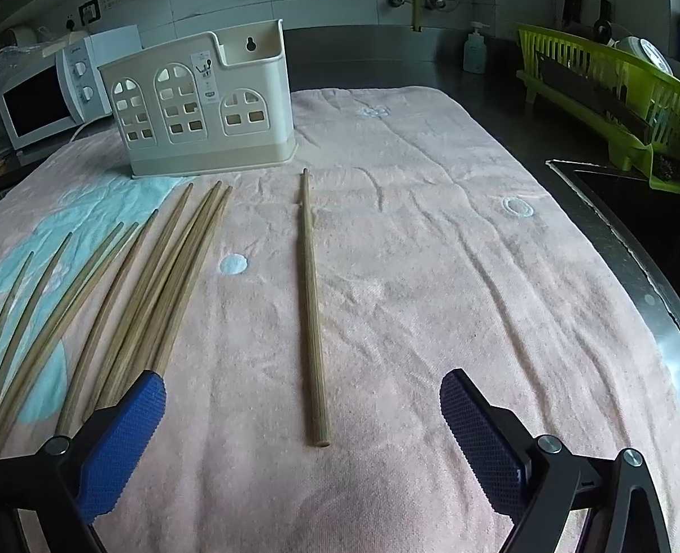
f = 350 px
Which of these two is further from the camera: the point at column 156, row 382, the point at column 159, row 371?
the point at column 159, row 371
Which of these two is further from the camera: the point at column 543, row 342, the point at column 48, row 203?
the point at column 48, row 203
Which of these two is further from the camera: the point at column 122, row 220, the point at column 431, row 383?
the point at column 122, row 220
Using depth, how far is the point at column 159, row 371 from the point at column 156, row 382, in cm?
approximately 7.2 centimetres
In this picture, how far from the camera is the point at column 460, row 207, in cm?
approximately 26.2 centimetres
